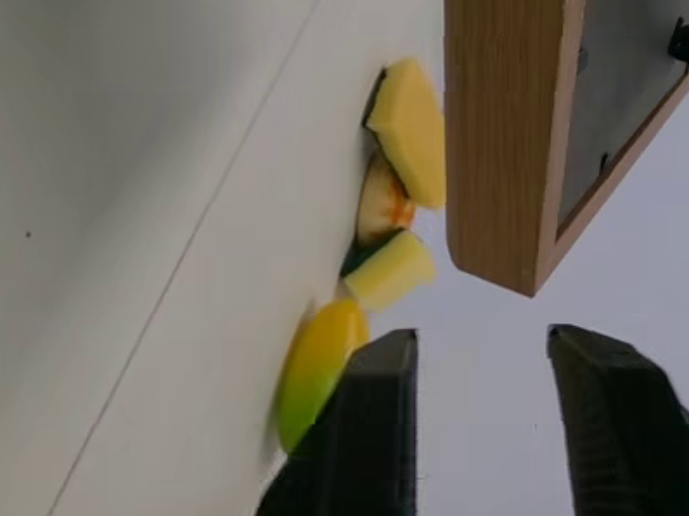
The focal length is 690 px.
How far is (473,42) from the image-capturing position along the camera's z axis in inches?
4.55

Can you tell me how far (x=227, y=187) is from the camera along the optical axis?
0.271 meters

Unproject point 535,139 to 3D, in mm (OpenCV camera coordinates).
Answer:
(34, -21, 119)

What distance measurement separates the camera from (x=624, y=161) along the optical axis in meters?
0.204

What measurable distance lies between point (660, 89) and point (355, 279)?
314 mm

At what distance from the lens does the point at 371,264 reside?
1.653 ft

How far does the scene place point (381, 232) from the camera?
51.5 centimetres

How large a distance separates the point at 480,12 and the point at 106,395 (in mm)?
175

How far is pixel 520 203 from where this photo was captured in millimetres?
129

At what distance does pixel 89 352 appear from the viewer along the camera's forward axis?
0.212 metres

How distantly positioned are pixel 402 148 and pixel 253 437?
20.8 centimetres

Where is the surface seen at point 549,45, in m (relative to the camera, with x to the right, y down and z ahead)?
(0.033, -0.034, 0.108)

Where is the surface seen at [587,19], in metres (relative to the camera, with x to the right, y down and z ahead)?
(0.045, -0.044, 0.122)

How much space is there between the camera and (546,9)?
10.5 cm

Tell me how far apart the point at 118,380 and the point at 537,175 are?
16.5 cm

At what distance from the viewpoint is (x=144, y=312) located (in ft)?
0.776
